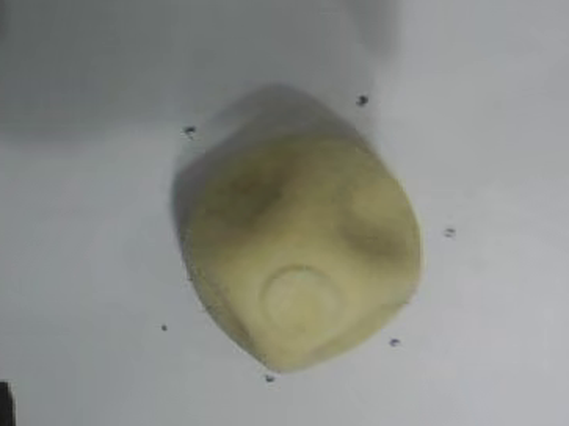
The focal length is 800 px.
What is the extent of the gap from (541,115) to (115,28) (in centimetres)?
12.1

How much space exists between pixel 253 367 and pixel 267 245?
0.200ft

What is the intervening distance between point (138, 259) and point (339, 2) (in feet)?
0.303

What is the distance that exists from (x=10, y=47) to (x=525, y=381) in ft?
0.583

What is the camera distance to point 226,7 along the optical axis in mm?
221

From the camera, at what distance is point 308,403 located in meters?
0.245

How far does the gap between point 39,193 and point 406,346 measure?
11.6cm

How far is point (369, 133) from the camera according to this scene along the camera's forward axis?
228mm

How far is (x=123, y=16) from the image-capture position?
22.2 cm

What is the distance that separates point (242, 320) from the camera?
7.95 inches

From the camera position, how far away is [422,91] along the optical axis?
225 millimetres

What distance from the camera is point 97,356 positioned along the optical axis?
0.242m

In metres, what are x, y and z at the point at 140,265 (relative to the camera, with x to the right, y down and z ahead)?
(-0.042, 0.015, 0.236)

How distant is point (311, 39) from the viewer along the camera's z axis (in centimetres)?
22.3

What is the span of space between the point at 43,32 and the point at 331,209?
9.3cm

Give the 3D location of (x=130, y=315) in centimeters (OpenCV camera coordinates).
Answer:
(-4.5, 3.0, 23.9)

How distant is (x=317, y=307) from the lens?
19.9 centimetres

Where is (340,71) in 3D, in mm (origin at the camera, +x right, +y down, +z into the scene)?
(16, -39, 224)
